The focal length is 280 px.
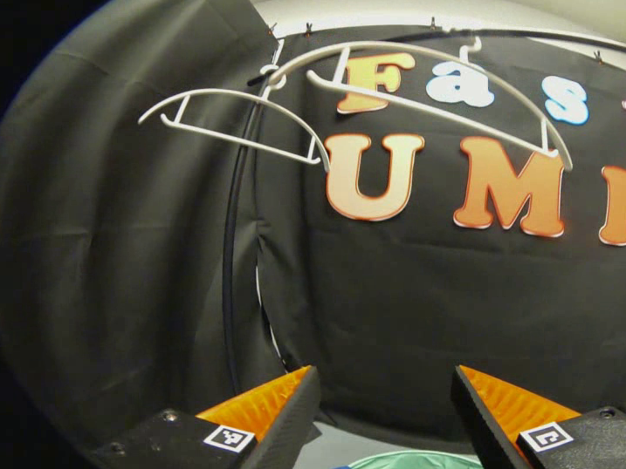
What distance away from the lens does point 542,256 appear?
0.61 m

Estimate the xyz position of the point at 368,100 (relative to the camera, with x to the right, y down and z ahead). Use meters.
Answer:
(0.164, -0.543, 0.876)

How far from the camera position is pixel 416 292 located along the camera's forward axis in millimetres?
846

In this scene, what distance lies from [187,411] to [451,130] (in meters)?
1.33

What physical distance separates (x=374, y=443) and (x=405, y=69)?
176.6 centimetres

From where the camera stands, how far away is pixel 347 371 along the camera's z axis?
986mm

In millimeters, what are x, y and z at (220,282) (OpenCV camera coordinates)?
(-325, 177, 914)

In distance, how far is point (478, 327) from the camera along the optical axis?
729 mm

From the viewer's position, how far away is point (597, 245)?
0.50 m

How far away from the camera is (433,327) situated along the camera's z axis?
0.82 meters

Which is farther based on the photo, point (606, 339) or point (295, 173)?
point (295, 173)

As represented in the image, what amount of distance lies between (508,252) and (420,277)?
0.982 ft

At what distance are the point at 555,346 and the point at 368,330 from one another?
666 millimetres

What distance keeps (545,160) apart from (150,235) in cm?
114.1

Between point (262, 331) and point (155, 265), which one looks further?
point (262, 331)

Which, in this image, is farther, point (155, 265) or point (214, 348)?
point (214, 348)

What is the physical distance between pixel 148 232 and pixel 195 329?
0.36 meters

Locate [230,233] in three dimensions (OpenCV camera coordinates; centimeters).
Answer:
(-14.5, -0.3, 46.9)

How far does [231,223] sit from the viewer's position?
47.5cm

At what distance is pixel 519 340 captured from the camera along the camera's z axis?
25.30 inches

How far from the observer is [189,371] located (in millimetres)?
711
